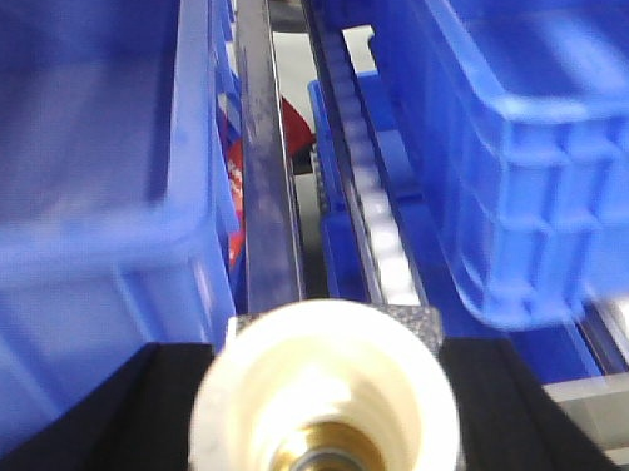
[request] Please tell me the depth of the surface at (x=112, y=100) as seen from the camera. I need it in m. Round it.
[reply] 0.59 m.
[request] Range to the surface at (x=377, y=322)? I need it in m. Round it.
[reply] 0.10 m.
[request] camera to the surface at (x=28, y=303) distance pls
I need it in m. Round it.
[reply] 0.26 m.
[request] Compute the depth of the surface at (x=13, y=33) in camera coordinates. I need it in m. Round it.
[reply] 0.61 m.
